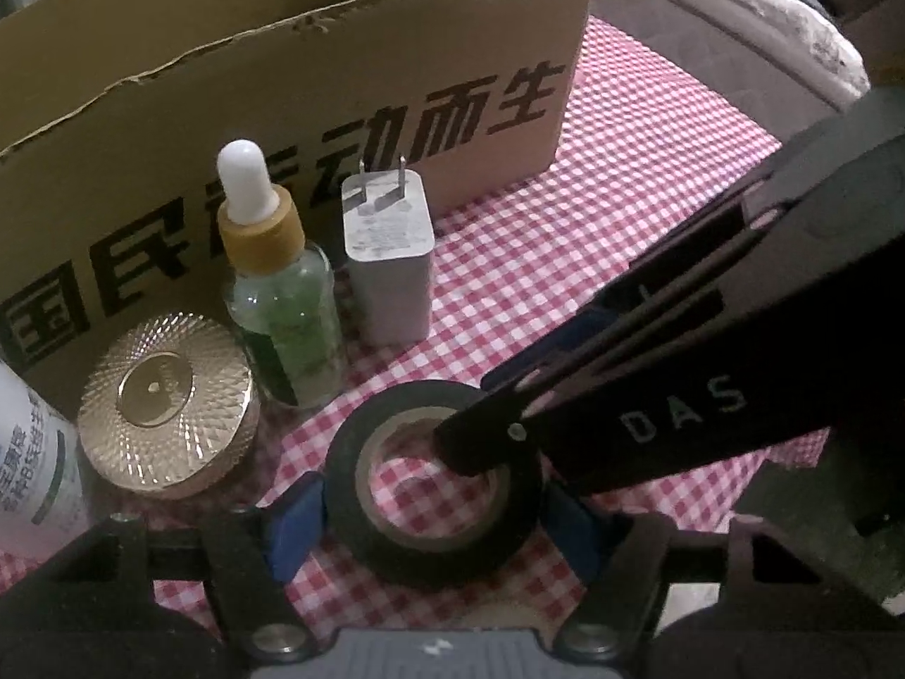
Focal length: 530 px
How long is the white charger plug physically?
(A) 27.7 cm
(B) 13.1 cm
(C) 3.0 cm
(D) 6.2 cm
=> (D)
Can you estimate how far the gold-lidded jar at pixel (171, 410) is from the dropper bottle at pixel (284, 305)?
(A) 7.0 cm
(B) 4.1 cm
=> (B)
Please work out how wide the white charger plug is.
(A) 1.3 cm
(B) 2.6 cm
=> (B)
How far is the dropper bottle from where the picture was taken?
(A) 3.0 cm
(B) 26.7 cm
(C) 6.2 cm
(D) 12.9 cm
=> (D)
Say which is more distant from the camera: the black tape roll or the cardboard box.
(A) the black tape roll
(B) the cardboard box
=> (A)
Depth reading at the red-checked cloth?
(A) 46.1 cm
(B) 22.7 cm
=> (B)
